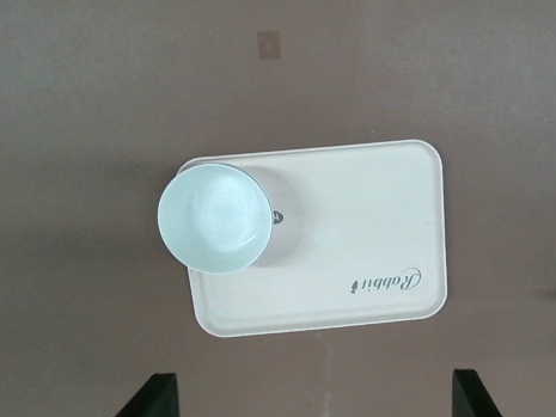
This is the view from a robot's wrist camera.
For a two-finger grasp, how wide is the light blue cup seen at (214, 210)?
About 11.8cm.

